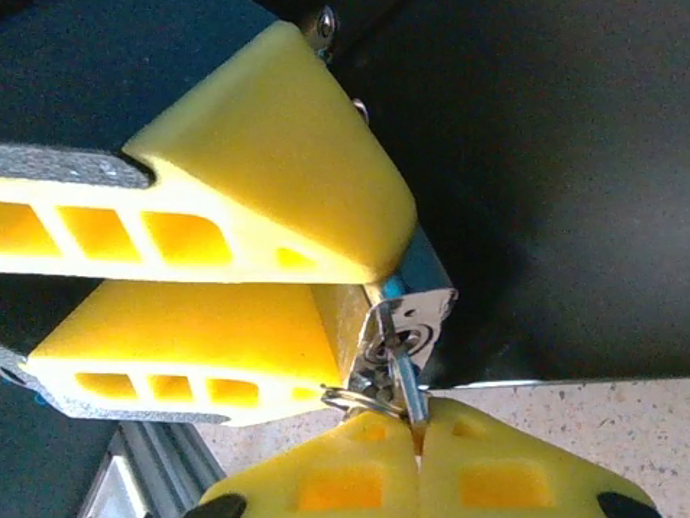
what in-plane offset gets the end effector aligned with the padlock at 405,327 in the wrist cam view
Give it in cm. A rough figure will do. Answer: You point straight at the padlock at 405,327 after moving 0 cm to the left and 2 cm up.
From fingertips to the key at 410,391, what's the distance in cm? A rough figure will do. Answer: Right now, the key at 410,391 is 1 cm from the gripper tips.
